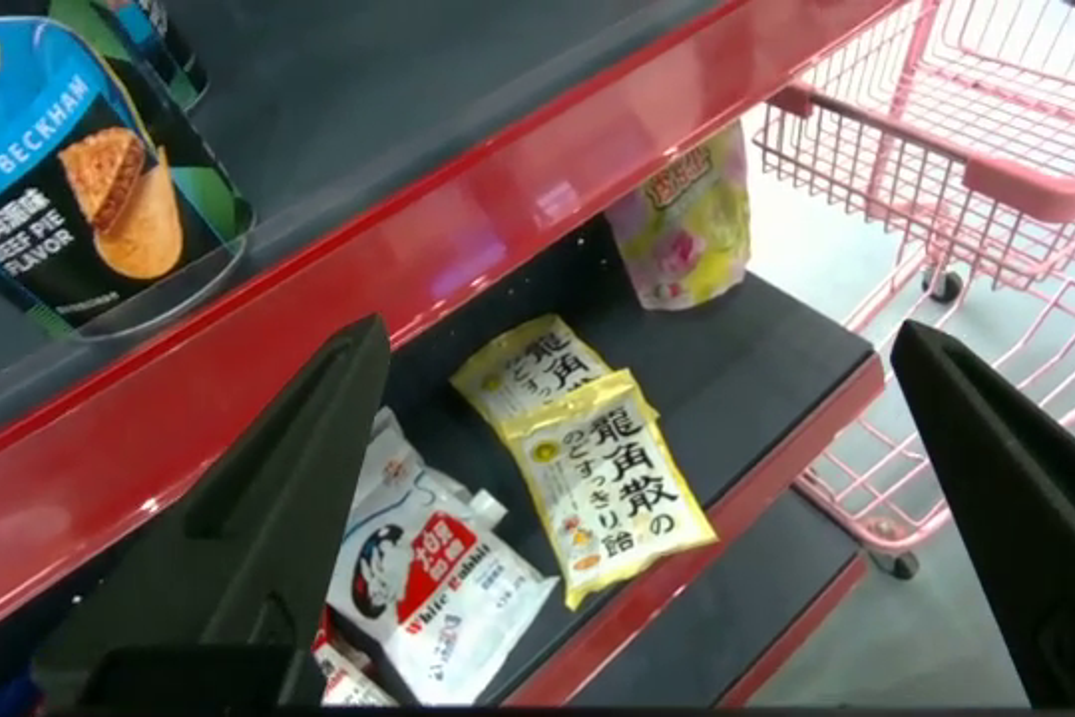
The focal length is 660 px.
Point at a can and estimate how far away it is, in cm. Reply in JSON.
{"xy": [104, 208], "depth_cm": 16.0}
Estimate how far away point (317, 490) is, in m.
0.095
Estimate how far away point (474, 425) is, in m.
0.662
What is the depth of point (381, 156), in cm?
20.9
